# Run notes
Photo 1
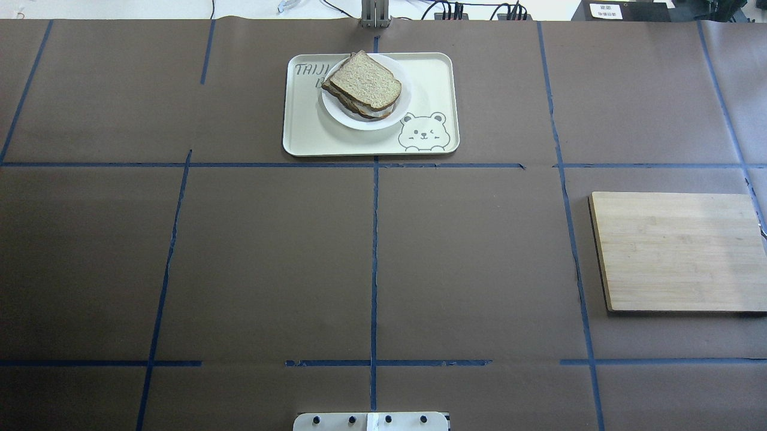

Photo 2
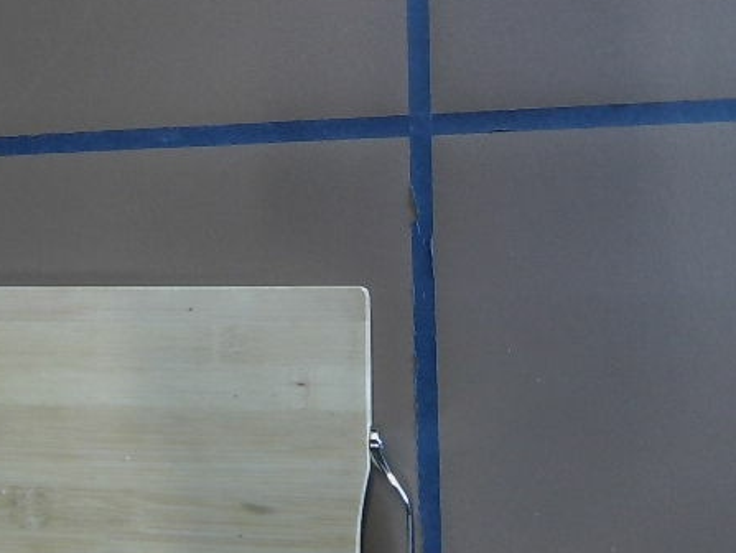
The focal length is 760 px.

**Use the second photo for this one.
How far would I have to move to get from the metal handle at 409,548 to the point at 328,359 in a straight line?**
9.4 centimetres.

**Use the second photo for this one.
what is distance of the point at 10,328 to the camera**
36.0 centimetres.

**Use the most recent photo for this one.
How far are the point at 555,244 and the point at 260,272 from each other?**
13.7 centimetres.

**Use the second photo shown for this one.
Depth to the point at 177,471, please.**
35.0 centimetres.

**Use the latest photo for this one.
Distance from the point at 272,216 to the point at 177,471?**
12.6 centimetres.

